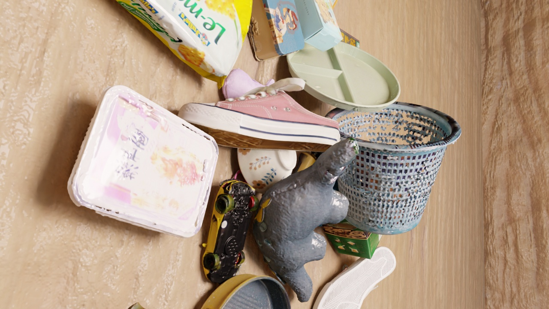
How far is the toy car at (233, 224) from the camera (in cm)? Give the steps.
Opposite edges: (240, 180), (216, 283)
Actual size ≈ 15.5 cm
Apparent size = √((240 − 216)² + (283 − 180)²) = 106 px
Focal length ≈ 390 px
Depth = focal length × actual size / apparent size = 390 × 15.5 / 106 = 57.0 cm
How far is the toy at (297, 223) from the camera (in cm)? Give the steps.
Opposite edges: (351, 138), (287, 284)
Actual size ≈ 25.3 cm
Apparent size = √((351 − 287)² + (284 − 138)²) = 159 px
Depth = focal length × actual size / apparent size = 390 × 25.3 / 159 = 62.1 cm
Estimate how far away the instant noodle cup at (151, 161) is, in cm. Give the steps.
Opposite edges: (82, 142), (210, 191)
Actual size ≈ 16.3 cm
Apparent size = √((210 − 82)² + (191 − 142)²) = 137 px
Depth = focal length × actual size / apparent size = 390 × 16.3 / 137 = 46.4 cm
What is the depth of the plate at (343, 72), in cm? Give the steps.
Opposite edges: (288, 54), (397, 98)
Actual size ≈ 22.8 cm
Apparent size = √((397 − 288)² + (98 − 54)²) = 118 px
Depth = focal length × actual size / apparent size = 390 × 22.8 / 118 = 75.4 cm
